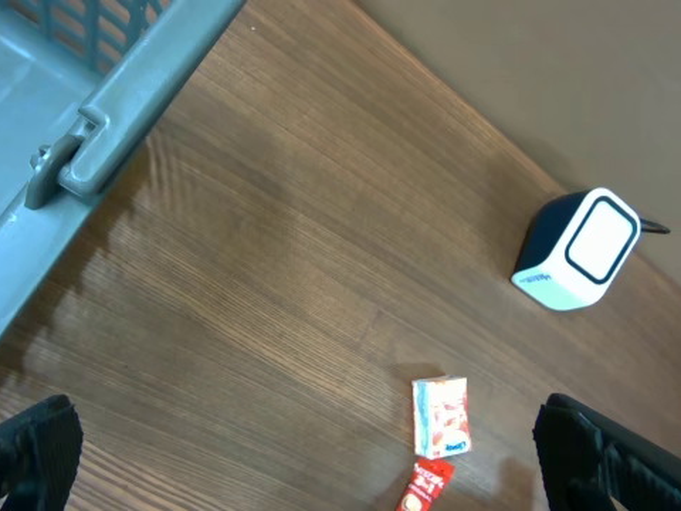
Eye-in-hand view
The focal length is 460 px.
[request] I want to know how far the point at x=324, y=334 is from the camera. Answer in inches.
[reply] 17.2 inches
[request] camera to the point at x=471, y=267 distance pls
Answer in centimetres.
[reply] 52.6 centimetres
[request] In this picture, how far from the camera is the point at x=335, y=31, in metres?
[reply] 0.493 metres
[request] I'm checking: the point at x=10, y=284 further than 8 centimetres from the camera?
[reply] yep
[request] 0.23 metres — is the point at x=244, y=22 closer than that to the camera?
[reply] nope
